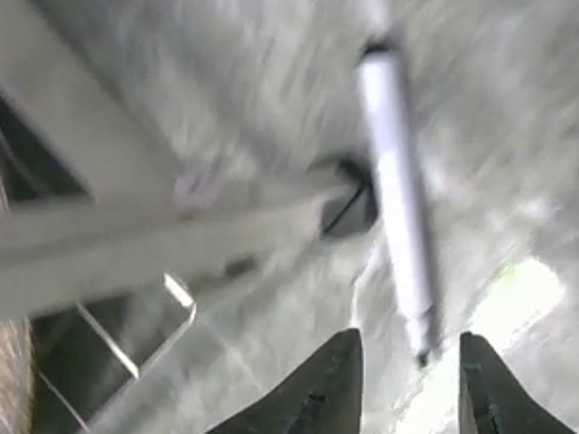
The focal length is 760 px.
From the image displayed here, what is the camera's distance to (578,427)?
0.599 ft

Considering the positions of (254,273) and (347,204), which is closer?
(347,204)

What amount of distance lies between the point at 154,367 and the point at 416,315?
8.2 cm

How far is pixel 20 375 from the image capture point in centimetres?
25.4

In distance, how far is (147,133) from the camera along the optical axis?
0.248 metres

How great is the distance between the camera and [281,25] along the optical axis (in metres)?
0.219

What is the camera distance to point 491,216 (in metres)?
0.189

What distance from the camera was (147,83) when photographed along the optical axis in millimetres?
253

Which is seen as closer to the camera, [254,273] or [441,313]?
[441,313]

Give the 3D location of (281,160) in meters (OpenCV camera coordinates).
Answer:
(-0.002, -0.016, 0.226)

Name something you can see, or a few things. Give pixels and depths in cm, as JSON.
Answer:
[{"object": "white pen", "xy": [395, 177], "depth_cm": 19.9}]

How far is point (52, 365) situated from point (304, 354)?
0.078 metres

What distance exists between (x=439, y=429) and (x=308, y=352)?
0.047 m

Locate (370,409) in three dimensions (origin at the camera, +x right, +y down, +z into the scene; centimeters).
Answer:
(2.4, 5.7, 22.1)

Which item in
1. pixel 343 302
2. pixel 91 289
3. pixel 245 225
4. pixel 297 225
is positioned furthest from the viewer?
pixel 343 302

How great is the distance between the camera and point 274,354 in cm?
24.0

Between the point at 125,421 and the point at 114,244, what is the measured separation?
6.51 inches

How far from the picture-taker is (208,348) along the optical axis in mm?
257
